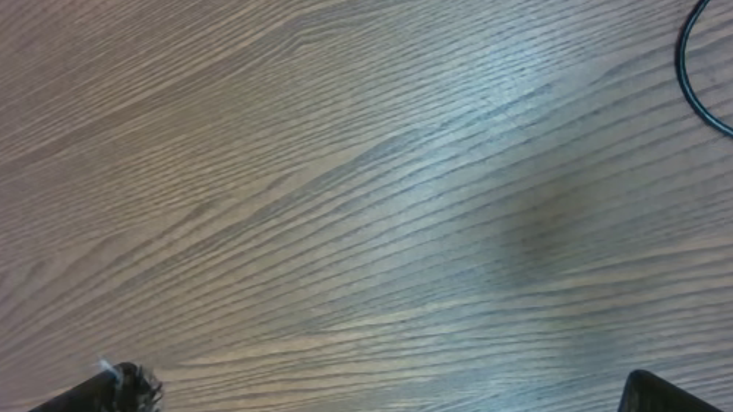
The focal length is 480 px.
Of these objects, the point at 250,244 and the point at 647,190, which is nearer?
the point at 647,190

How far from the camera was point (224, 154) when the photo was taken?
36.8cm

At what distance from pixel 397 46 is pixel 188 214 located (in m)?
0.208

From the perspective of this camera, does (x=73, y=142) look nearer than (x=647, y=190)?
No

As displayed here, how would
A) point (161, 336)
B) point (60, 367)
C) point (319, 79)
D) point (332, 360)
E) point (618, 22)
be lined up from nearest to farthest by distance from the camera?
1. point (618, 22)
2. point (319, 79)
3. point (332, 360)
4. point (161, 336)
5. point (60, 367)

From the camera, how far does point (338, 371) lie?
361 millimetres

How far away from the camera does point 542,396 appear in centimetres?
31.6

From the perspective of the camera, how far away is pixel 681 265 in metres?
0.281

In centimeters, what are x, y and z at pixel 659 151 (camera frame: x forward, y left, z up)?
(27.8, -17.8, 3.3)

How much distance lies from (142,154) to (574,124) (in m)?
0.325

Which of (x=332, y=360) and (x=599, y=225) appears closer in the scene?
(x=599, y=225)

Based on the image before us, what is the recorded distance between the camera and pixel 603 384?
0.993 feet

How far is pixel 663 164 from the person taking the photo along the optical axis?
0.278 meters

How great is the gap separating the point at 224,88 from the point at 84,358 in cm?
28.1

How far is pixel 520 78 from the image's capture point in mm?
298

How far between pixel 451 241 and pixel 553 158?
8.6 centimetres

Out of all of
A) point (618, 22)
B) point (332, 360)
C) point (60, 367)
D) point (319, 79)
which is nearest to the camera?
point (618, 22)

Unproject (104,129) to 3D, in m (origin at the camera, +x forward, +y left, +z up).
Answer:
(0.400, 0.213, 0.062)

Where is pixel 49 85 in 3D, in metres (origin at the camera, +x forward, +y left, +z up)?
(0.412, 0.265, 0.101)

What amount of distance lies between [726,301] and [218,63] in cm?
37.8

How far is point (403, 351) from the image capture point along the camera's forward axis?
1.125ft

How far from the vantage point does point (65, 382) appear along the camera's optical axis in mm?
447

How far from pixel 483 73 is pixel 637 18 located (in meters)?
0.094
